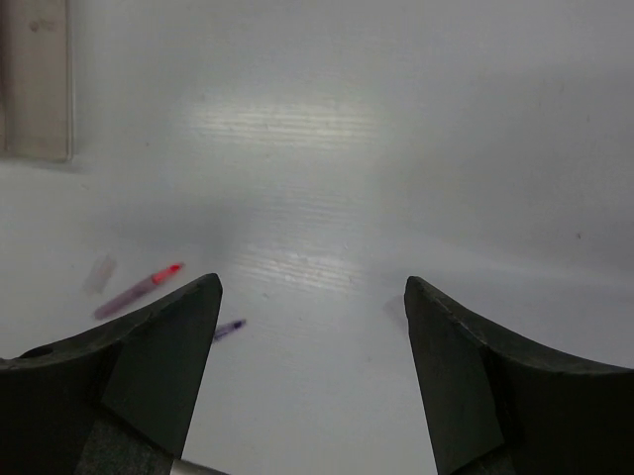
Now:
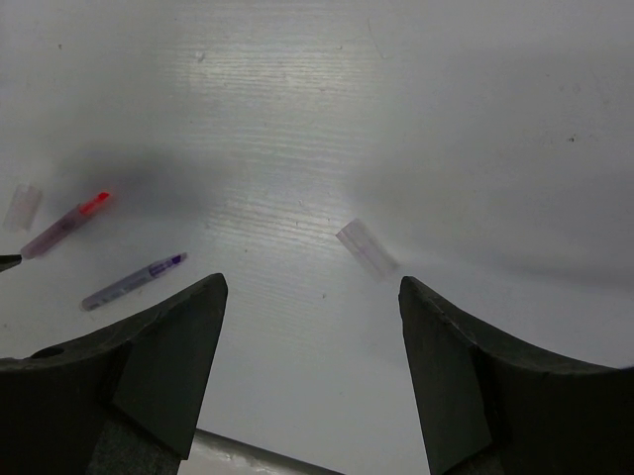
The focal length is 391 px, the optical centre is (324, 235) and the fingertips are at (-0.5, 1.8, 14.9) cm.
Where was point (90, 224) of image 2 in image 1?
[158, 290]
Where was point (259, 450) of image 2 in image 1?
out of view
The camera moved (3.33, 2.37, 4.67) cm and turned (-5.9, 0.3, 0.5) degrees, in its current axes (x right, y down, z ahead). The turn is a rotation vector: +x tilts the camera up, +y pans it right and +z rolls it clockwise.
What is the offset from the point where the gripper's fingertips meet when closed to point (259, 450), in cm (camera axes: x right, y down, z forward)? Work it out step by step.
In image 1: out of view, so can't triangulate
Estimated depth ≈ 30.1 cm
Right of the camera ≈ -5.1 cm
Down from the camera ≈ 16.8 cm
Offset = (right, down, depth) - fingertips = (-5.1, 16.8, 30.1) - (-0.5, 1.8, 14.9) = (-4.6, 15.0, 15.2) cm
Between the fingers? no
